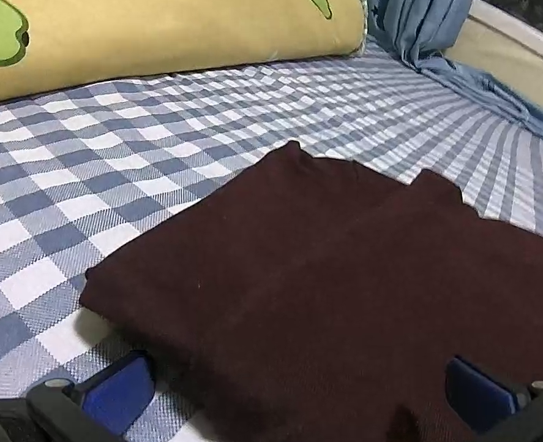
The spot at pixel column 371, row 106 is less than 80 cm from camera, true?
yes

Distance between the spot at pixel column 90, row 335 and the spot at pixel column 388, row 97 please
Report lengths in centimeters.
67 cm

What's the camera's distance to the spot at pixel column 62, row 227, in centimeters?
19 cm

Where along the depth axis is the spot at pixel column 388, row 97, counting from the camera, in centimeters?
72 cm

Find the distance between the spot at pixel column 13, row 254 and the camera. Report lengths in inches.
7 in

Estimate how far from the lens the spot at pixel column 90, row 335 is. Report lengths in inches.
6 in

